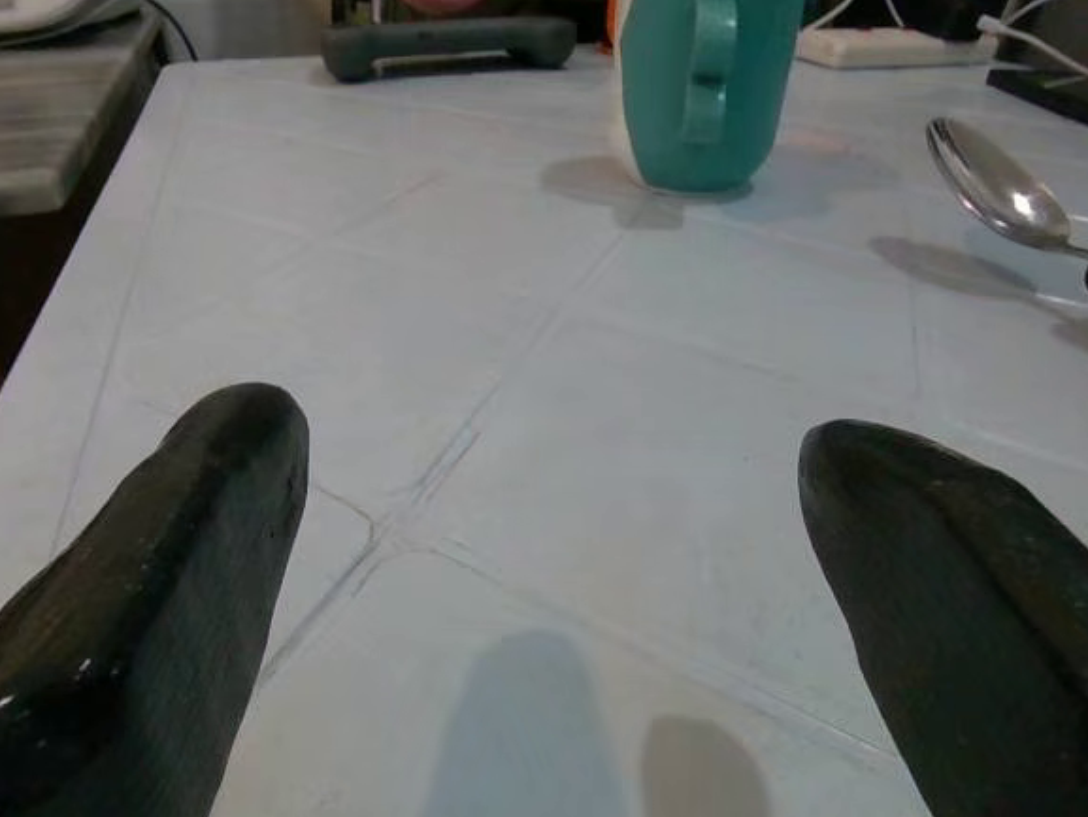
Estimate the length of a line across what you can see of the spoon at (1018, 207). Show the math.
True size ≈ 2.3 cm
Opposite edges: (998, 233), (1039, 183)
Size in pixels = √((1039 - 998)² + (233 - 183)²) = 65 px
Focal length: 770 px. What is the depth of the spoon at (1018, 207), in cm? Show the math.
Distance from the camera = focal length × true size / size in pixels = 770 × 2.3 / 65 = 27.2 cm
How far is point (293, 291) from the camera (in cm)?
27.2
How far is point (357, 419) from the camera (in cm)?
20.6
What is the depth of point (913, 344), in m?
0.245
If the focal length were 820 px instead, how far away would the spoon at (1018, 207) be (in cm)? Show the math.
Distance from the camera = focal length × true size / size in pixels = 820 × 2.3 / 65 = 29.0 cm
